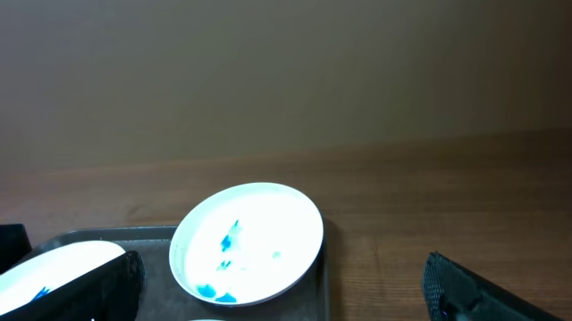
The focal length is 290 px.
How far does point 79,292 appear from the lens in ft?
0.22

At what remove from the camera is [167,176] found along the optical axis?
23.14 inches

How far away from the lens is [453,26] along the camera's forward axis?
0.50 metres

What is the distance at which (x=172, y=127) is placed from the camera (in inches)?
24.65

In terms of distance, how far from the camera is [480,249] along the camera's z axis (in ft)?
1.04

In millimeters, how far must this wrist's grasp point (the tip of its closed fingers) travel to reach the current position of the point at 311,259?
221

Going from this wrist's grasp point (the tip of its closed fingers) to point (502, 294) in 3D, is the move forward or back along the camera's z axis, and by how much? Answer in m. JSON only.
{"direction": "back", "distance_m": 0.029}

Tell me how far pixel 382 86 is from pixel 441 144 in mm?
163

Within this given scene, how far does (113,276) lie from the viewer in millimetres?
79

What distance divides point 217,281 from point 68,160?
59.1 cm

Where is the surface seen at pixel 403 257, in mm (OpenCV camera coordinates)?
(134, 109, 322)

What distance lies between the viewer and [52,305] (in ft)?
0.20

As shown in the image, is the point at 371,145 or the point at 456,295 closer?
the point at 456,295

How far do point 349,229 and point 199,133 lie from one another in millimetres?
395

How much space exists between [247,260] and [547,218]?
36.2 centimetres

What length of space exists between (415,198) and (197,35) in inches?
18.50

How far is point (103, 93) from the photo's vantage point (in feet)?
1.98

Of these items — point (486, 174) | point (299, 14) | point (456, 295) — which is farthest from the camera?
point (299, 14)

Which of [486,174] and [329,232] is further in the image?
[486,174]

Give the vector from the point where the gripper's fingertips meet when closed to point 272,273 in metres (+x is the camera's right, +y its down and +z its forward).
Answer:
(-0.012, 0.088, 0.217)

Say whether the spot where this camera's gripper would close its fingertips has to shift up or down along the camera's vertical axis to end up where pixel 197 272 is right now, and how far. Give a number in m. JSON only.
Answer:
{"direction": "down", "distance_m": 0.092}

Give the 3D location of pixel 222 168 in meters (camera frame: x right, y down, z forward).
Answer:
(-0.122, 0.019, 0.589)

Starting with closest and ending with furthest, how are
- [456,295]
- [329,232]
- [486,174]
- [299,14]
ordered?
[456,295] → [329,232] → [486,174] → [299,14]

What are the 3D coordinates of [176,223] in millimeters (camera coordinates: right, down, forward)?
(-163, 98, 441)

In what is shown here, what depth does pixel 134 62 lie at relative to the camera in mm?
571

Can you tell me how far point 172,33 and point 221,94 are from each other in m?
0.14
